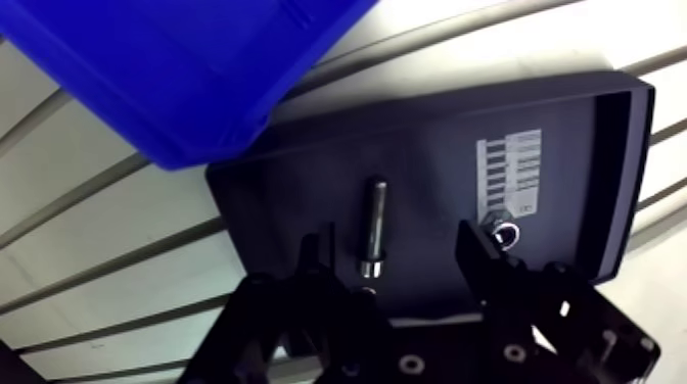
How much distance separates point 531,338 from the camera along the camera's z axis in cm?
8.4

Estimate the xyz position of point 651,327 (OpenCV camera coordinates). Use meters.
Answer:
(0.307, 0.125, 0.263)

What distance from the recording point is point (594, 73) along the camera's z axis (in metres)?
0.156

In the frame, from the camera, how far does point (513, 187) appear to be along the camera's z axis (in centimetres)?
18.6

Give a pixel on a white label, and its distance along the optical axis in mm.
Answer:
[509, 169], 180 mm

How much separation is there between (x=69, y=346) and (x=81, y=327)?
1.73 inches

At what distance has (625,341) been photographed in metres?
0.085

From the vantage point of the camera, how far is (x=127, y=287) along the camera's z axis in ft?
0.730

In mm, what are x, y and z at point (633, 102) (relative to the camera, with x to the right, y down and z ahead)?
(143, -44, 139)

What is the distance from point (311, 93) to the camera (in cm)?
16.7

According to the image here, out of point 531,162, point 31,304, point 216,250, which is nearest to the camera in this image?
point 531,162

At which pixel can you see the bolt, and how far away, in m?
[375,225], 0.184 m

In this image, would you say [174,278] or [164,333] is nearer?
[174,278]

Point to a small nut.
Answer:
(504, 234)

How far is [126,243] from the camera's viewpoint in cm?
20.4

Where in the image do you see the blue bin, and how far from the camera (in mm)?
(184, 73), 136 mm

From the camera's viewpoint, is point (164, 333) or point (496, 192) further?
point (164, 333)

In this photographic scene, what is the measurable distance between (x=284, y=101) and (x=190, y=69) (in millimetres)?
45

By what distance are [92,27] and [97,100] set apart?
0.116 ft

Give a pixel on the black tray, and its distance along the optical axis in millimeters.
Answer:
(613,184), 167 millimeters

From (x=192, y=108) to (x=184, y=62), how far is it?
0.035m

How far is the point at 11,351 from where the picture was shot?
27.0 centimetres
